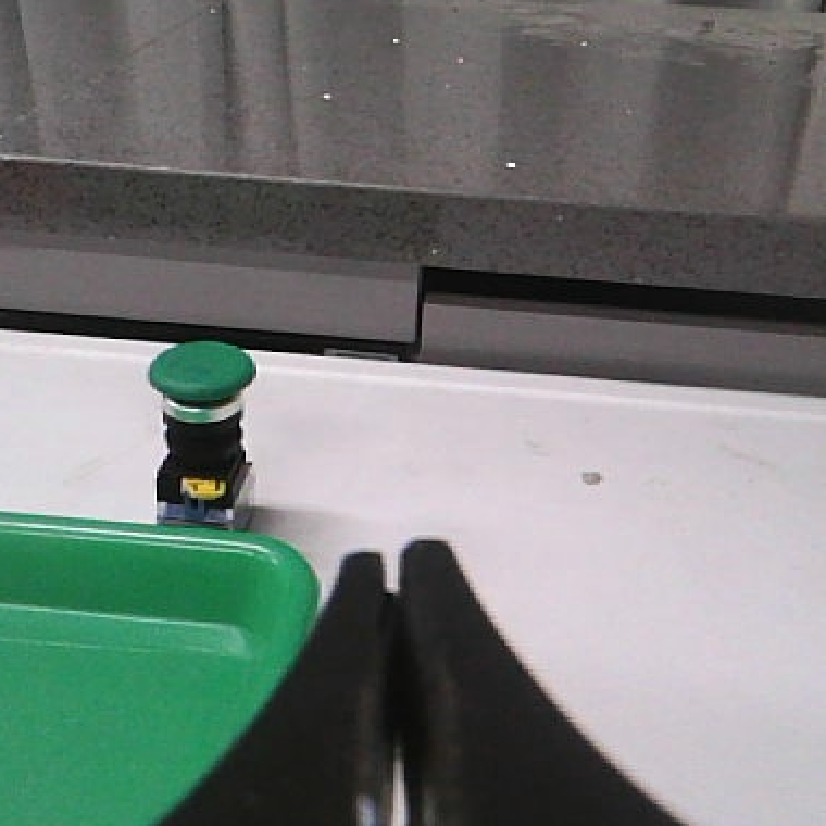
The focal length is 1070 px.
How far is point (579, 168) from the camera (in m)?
0.550
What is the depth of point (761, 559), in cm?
42.4
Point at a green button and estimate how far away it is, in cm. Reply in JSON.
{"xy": [198, 372], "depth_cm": 38.3}
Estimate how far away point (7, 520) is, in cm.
37.9
